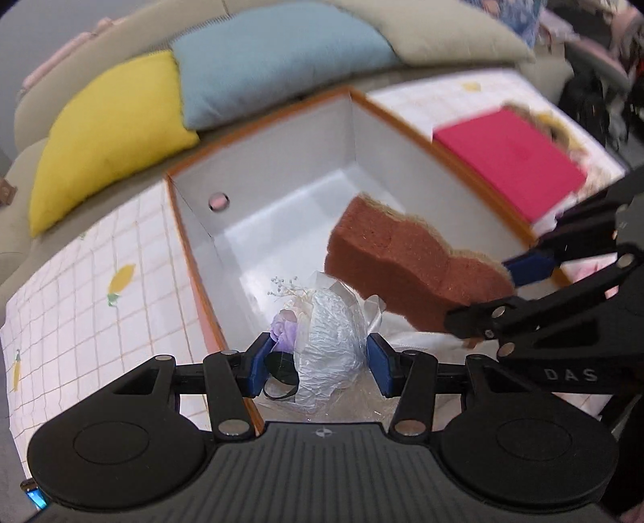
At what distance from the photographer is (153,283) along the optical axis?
328 mm

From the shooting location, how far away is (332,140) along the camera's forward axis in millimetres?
322

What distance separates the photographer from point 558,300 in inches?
3.07

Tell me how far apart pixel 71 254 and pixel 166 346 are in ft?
0.974

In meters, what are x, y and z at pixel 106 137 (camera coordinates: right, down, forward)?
(-0.378, -0.228, 0.385)

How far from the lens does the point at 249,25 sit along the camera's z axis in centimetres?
46.5

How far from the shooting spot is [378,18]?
45.9cm

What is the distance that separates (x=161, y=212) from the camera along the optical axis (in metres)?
0.382

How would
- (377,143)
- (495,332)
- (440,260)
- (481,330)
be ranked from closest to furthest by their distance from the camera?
1. (495,332)
2. (481,330)
3. (440,260)
4. (377,143)

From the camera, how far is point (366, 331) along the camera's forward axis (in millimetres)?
143

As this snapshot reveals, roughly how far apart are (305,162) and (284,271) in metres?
0.128

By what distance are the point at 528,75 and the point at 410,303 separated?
0.895 metres

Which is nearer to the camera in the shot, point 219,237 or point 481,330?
point 481,330

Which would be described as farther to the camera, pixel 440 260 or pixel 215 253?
pixel 215 253

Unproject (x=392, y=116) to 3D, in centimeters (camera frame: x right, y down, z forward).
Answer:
(6.3, -13.8, 24.3)

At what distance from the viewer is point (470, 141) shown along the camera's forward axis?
211 millimetres

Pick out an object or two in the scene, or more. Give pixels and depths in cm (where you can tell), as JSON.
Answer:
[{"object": "open box", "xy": [188, 241]}, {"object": "small flower bouquet", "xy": [330, 342], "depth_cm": 13.1}, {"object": "sponge", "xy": [407, 274], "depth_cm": 14.4}]

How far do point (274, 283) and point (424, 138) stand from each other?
0.651 feet
